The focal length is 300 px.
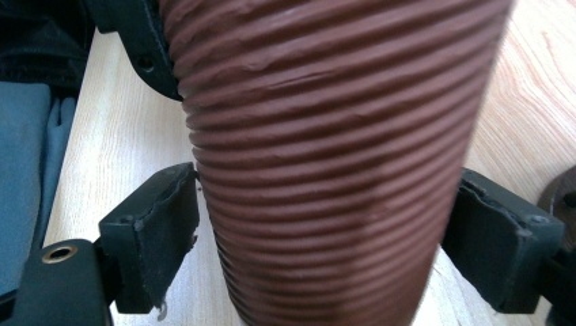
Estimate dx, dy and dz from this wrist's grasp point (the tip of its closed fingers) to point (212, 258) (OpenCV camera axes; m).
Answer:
(-0.048, 0.042, 0.042)

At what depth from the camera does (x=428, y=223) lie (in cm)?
6.2

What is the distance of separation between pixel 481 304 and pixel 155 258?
0.14m

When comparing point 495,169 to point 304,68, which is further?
point 495,169

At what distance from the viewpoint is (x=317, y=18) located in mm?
42

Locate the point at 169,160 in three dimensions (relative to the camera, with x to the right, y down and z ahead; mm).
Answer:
(-74, -2, 186)

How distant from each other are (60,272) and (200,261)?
0.10 m

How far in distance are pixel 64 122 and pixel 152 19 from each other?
0.20 meters

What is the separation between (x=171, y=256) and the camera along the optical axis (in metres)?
0.08

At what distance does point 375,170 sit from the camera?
5.1 cm

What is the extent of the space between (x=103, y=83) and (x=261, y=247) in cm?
22.8

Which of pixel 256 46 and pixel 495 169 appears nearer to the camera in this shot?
pixel 256 46

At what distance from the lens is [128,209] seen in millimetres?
68

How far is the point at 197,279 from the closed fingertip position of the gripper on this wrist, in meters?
0.08

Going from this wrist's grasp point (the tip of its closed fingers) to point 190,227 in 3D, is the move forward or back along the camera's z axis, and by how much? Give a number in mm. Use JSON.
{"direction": "back", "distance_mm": 26}

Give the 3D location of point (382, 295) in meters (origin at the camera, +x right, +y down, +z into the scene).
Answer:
(0.021, 0.029, 0.065)

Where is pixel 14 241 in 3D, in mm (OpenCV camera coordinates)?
(-145, 41, 156)

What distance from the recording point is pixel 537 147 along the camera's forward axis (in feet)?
0.57

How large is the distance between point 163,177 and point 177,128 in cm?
12.3

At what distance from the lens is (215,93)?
51 mm

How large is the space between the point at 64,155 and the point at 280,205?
21.1 cm

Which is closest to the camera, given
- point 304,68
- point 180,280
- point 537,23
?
point 304,68

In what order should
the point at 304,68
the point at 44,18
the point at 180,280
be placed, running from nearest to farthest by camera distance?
the point at 304,68 < the point at 180,280 < the point at 44,18

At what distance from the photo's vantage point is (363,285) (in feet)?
0.20

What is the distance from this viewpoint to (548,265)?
2.41 inches

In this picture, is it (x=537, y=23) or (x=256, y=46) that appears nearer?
(x=256, y=46)

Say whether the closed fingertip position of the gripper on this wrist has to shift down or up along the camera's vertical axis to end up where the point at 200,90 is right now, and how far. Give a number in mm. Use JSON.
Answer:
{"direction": "up", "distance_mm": 22}
